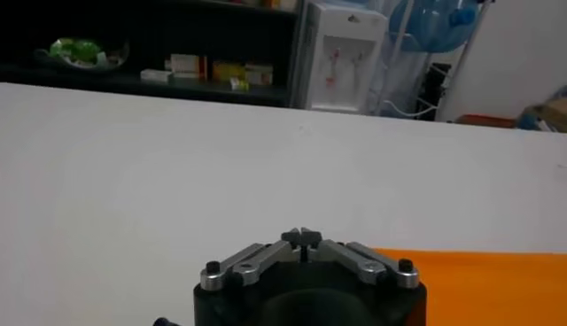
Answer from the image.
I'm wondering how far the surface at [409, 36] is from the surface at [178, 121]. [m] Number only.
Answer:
1.283
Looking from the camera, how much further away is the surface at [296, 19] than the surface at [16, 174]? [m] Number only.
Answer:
1.010
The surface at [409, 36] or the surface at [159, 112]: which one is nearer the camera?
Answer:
surface at [159, 112]
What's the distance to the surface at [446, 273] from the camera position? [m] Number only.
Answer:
0.231
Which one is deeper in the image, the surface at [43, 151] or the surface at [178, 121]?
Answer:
surface at [178, 121]
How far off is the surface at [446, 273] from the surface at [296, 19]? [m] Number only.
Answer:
1.281
